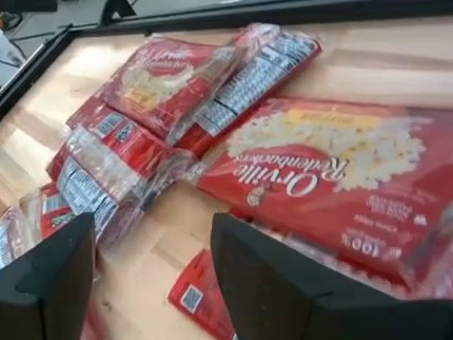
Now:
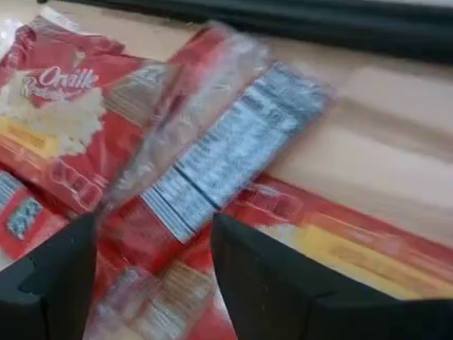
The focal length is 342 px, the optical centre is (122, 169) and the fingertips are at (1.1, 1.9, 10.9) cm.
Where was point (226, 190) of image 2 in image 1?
[242, 103]
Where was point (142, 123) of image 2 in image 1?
[213, 80]
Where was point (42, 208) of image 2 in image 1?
[136, 125]
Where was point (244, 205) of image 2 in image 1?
[256, 109]
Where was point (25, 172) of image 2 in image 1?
[131, 114]
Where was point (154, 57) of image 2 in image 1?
[221, 44]
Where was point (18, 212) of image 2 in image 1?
[122, 129]
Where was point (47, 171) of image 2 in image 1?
[146, 113]
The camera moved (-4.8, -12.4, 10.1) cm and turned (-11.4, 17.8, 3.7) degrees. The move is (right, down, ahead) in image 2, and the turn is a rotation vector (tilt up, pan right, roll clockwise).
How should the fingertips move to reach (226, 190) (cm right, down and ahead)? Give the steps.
Match in image 1: (242, 103)
Lens distortion: small
Without the rotation = (242, 103) rotated by (11.4, -17.8, -3.7) degrees = (128, 30)
Shift in y = 30 - 190 = -160 px
Pixels from centre = 30 - 169 = -139 px
Depth = (focal length · move down - pixels from centre · move ahead) / shift = (342 · (-12.4) - (-139) · 10.1) / (-160) = (-4240.8 - (-1403.9)) / (-160) = -2836.9 / (-160) = 17.7 cm
Right of the camera = (x - centre x) · depth / focal length = (226 - 122) · 17.7 / 342 = 5.4 cm
Down from the camera = (y - centre y) · depth / focal length = (190 - 169) · 17.7 / 342 = 1.1 cm
Offset = (right, down, depth) - fingertips = (5.4, 1.1, 17.7) - (1.1, 1.9, 10.9) = (4.3, -0.8, 6.8) cm
Between the fingers? no
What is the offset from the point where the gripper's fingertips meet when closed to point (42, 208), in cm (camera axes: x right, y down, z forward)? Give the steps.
Match in image 1: (136, 125)
Lens distortion: small
Without the rotation = (136, 125) rotated by (11.4, -17.8, -3.7) degrees = (20, 52)
Shift in y = 52 - 208 = -156 px
Pixels from centre = 52 - 169 = -117 px
Depth = (focal length · move down - pixels from centre · move ahead) / shift = (342 · (-12.4) - (-117) · 10.1) / (-156) = (-4240.8 - (-1181.7)) / (-156) = -3059.1 / (-156) = 19.6 cm
Right of the camera = (x - centre x) · depth / focal length = (42 - 122) · 19.6 / 342 = -4.6 cm
Down from the camera = (y - centre y) · depth / focal length = (208 - 169) · 19.6 / 342 = 2.2 cm
Offset = (right, down, depth) - fingertips = (-4.6, 2.2, 19.6) - (1.1, 1.9, 10.9) = (-5.7, 0.3, 8.7) cm
Between the fingers? no
